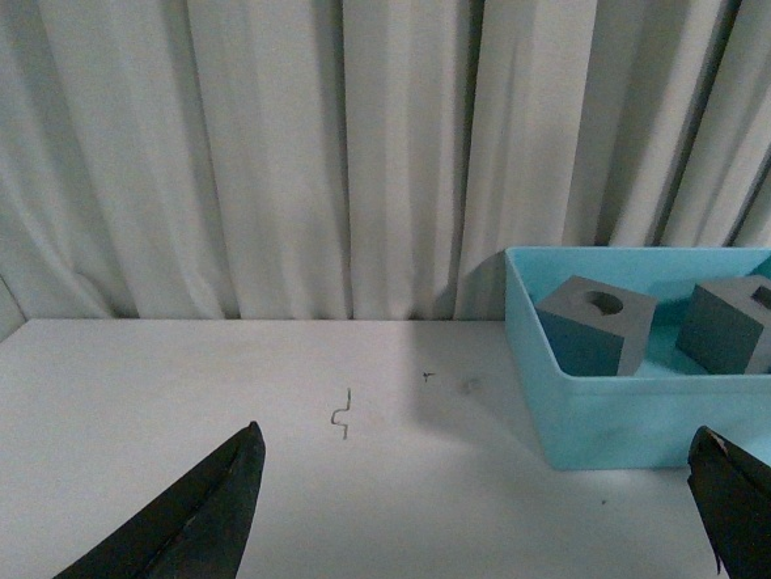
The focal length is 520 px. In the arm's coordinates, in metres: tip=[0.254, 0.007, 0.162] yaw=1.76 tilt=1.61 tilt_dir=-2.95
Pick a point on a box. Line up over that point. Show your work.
Box: at (656, 414)
Where the gripper would land: below the image
Gap right in the image ≈ 0.179 m
Gap up in the image ≈ 0.237 m
Image right, in the arm's axes = (cos(yaw), sin(yaw)) = (cos(1.76), sin(1.76)) = (-0.188, 0.982)
Image up, in the arm's axes = (-sin(yaw), cos(yaw)) = (-0.982, -0.188)
Move = gap right × image right + gap up × image up = 0.179 × (-0.188, 0.982) + 0.237 × (-0.982, -0.188) = (-0.266, 0.131) m
Target = tip + move = (0.254, 0.007) + (-0.266, 0.131) = (-0.012, 0.138) m
Distance to move = √((-0.266)² + 0.131²) = 0.297 m
Lined up before moving (within 0.02 m)? 0.297 ≥ 0.02, so no
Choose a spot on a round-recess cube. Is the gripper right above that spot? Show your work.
Round-recess cube: at (596, 324)
Where the gripper would land: below the image
Gap right in the image ≈ 0.157 m
Gap up in the image ≈ 0.335 m
Image right, in the arm's axes = (cos(yaw), sin(yaw)) = (cos(1.76), sin(1.76)) = (-0.188, 0.982)
Image up, in the arm's axes = (-sin(yaw), cos(yaw)) = (-0.982, -0.188)
Move = gap right × image right + gap up × image up = 0.157 × (-0.188, 0.982) + 0.335 × (-0.982, -0.188) = (-0.358, 0.091) m
Target = tip + move = (0.254, 0.007) + (-0.358, 0.091) = (-0.104, 0.098) m
Distance to move = √((-0.358)² + 0.091²) = 0.369 m
Lined up (within 0.02 m)? 0.369 ≥ 0.02, so no
